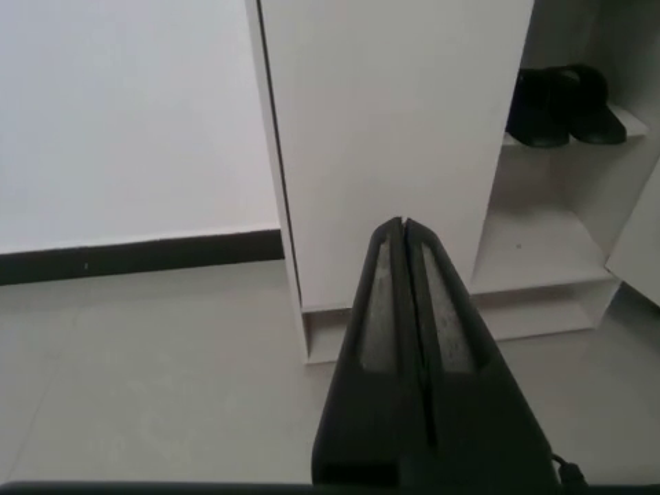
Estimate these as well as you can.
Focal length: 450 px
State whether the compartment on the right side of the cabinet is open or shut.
Open

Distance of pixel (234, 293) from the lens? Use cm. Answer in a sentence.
Pixel (234, 293) has a depth from the camera of 95.7 centimeters.

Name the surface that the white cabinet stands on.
A light grey floor

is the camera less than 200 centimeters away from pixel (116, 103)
yes

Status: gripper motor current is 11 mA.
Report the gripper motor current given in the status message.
The gripper motor current is 11 mA.

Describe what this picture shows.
A dark gripper points toward a white cabinet on a pale floor, with black footwear on a shelf in the cabinet's open right side.

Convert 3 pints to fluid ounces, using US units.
48 fluid ounces

